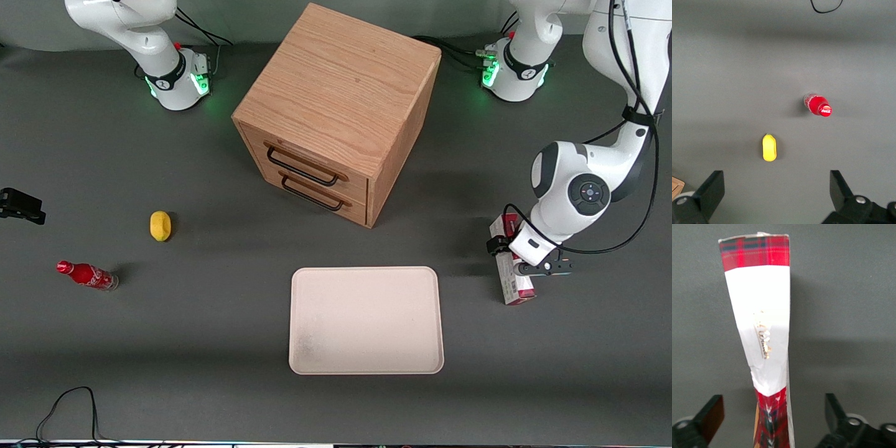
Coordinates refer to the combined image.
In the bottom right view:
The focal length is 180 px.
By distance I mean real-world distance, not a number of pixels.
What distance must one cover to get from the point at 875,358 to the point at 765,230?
0.626ft

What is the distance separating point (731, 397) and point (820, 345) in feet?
0.41

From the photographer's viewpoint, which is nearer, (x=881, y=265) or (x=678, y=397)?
(x=881, y=265)

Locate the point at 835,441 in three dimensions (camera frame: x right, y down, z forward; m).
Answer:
(0.024, 0.048, 0.082)

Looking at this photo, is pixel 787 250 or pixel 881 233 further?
pixel 881 233

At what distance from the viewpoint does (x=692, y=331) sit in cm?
21.0

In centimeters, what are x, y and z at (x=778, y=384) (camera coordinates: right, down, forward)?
(-0.3, 2.9, 10.7)

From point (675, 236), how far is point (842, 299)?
0.19 meters

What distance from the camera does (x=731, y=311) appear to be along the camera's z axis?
0.21 meters

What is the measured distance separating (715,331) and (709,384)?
0.07 m

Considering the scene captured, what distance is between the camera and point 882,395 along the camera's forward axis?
0.723 feet

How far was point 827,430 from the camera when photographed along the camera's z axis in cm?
22.7

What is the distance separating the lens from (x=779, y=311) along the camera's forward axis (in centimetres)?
10.4

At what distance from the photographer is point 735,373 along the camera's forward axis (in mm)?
217

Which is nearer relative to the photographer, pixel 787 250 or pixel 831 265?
pixel 787 250

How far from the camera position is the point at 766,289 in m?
0.10

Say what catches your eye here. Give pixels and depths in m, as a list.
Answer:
- box (759, 303): 0.100 m

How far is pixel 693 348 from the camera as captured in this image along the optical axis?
0.21 m
